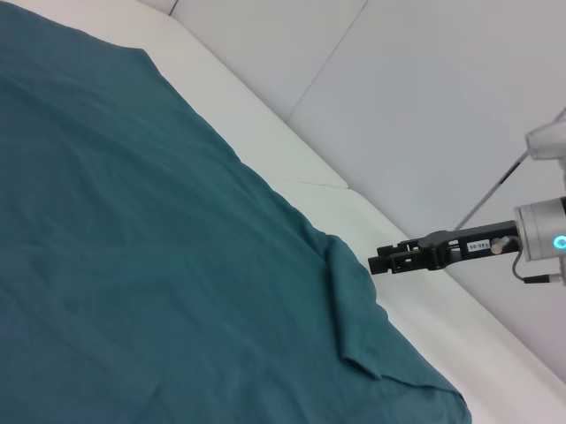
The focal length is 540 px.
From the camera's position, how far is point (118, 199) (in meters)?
0.443

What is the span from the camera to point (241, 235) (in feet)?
1.720

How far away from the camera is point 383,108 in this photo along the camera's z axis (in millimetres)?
931

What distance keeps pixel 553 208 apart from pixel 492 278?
1.146 ft

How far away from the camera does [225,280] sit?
44.0cm

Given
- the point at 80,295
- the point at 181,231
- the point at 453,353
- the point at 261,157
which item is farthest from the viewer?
the point at 261,157

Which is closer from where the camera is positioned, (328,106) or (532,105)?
(532,105)

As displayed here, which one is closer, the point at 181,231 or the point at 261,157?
the point at 181,231

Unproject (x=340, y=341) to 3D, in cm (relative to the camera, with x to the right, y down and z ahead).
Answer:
(5.6, 11.1, 47.2)

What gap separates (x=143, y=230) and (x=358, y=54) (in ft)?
2.148

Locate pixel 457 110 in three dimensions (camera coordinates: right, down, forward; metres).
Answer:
(0.286, -0.165, 0.859)

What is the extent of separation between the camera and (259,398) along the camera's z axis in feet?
1.144

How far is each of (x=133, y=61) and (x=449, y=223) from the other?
543 mm

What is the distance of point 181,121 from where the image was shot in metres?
0.682

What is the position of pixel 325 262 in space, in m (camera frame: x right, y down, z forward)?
(0.054, 0.053, 0.593)

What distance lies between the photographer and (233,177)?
634mm

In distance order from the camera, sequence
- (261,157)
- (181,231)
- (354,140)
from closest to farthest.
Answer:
(181,231)
(261,157)
(354,140)

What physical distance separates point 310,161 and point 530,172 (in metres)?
0.339

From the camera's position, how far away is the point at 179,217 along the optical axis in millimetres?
478

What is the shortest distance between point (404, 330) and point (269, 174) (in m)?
0.276

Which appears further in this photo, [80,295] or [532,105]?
[532,105]

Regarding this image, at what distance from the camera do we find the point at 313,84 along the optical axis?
3.306 ft

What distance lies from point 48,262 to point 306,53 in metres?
0.785
